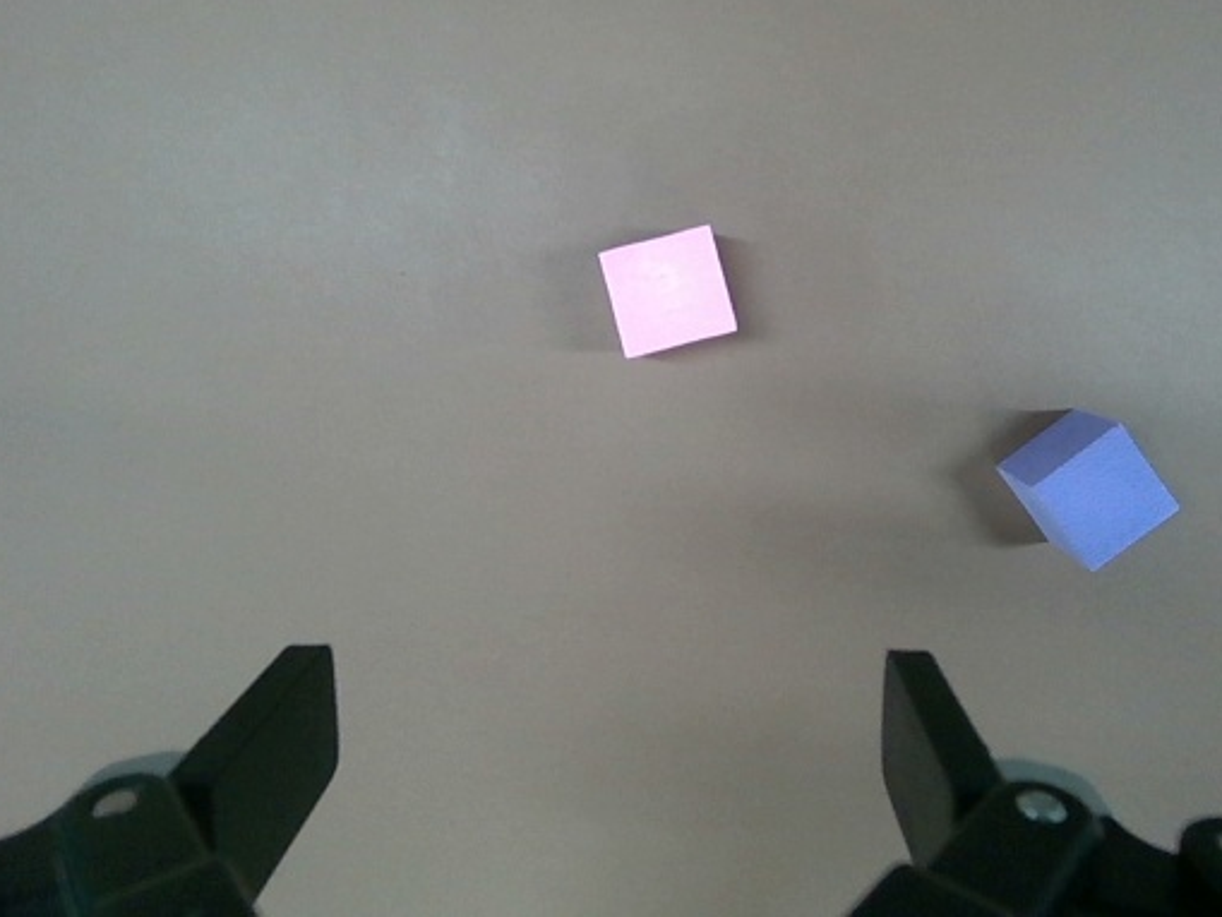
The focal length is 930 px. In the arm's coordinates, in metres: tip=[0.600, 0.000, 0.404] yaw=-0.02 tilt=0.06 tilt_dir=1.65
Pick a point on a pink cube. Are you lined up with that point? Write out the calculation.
Pink cube: at (668, 291)
Spot straight below the gripper: (656, 433)
Offset right in the image ~ 0.009 m
Offset up in the image ~ 0.085 m
Image right, in the arm's axes = (cos(yaw), sin(yaw)) = (cos(-0.02), sin(-0.02)) = (1.000, -0.020)
Image up, in the arm's axes = (-sin(yaw), cos(yaw)) = (0.020, 1.000)
Move = offset right * image right + offset up * image up = 0.009 * (1.000, -0.020) + 0.085 * (0.020, 1.000) = (0.011, 0.085) m
Goal = tip + move = (0.600, 0.000) + (0.011, 0.085) = (0.611, 0.085) m
Length of the move = sqrt(0.011**2 + 0.085**2) = 0.086 m
Lined up (within 0.02 m)? 0.086 >= 0.02, so no
